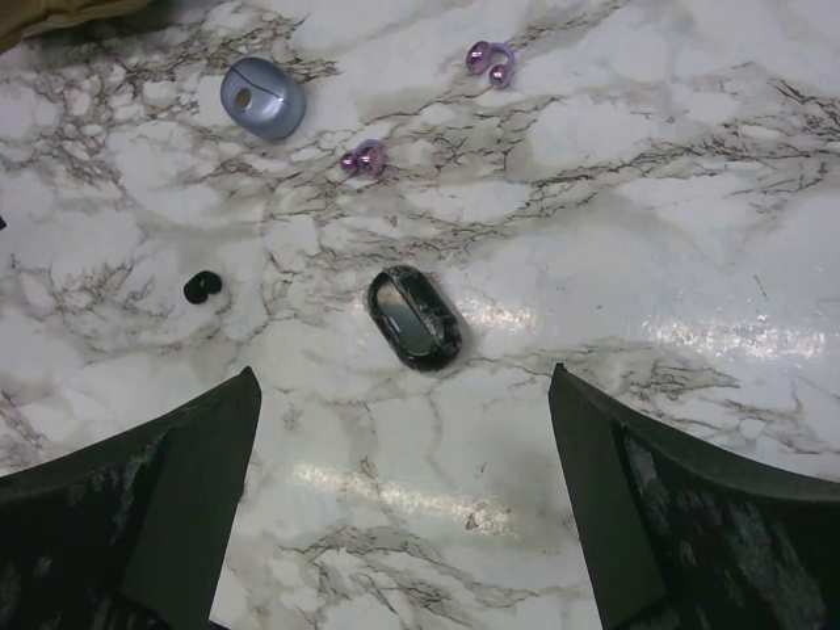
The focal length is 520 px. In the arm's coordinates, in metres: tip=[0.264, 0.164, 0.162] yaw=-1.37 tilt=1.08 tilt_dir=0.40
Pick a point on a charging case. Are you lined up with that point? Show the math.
Charging case: pixel (416, 316)
Where the gripper would land if it went straight down: (507, 396)
Gap right in the image: about -0.042 m
Gap up in the image: about 0.043 m
Image right, in the arm's axes = (cos(yaw), sin(yaw)) = (cos(-1.37), sin(-1.37)) = (0.199, -0.980)
Image up, in the arm's axes = (-sin(yaw), cos(yaw)) = (0.980, 0.199)
Move = gap right * image right + gap up * image up = -0.042 * (0.199, -0.980) + 0.043 * (0.980, 0.199) = (0.034, 0.050) m
New position = tip + move = (0.264, 0.164) + (0.034, 0.050) = (0.298, 0.214) m
Length of the move = sqrt(0.034^2 + 0.050^2) = 0.060 m
Lined up (within 0.02 m)? 0.060 >= 0.02, so no
